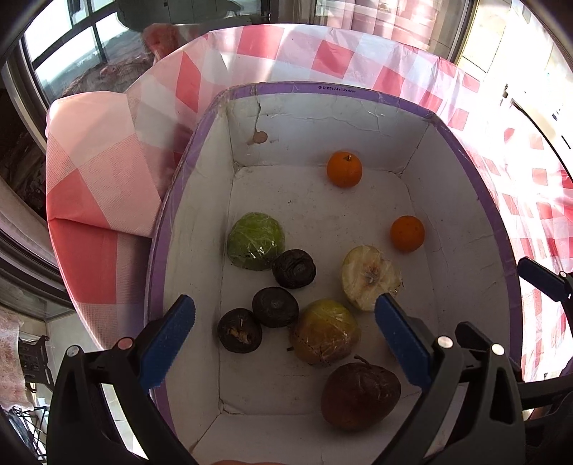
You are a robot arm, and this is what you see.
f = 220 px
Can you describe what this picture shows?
A black gripper with blue pads reaches over a white bin holding assorted fruit-like items, set on a red-and-white checked cloth.
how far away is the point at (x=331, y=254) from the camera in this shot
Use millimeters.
230 millimetres
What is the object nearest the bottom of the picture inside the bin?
It is a dark brown, rounded fruit-like item with a stem.
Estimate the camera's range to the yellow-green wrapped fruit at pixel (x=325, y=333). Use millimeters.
168 millimetres
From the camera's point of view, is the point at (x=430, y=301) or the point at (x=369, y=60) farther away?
the point at (x=369, y=60)
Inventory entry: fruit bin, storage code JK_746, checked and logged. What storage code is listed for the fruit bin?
JK_746
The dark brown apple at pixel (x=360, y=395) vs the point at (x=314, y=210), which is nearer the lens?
the dark brown apple at pixel (x=360, y=395)
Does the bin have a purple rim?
Yes, it does.
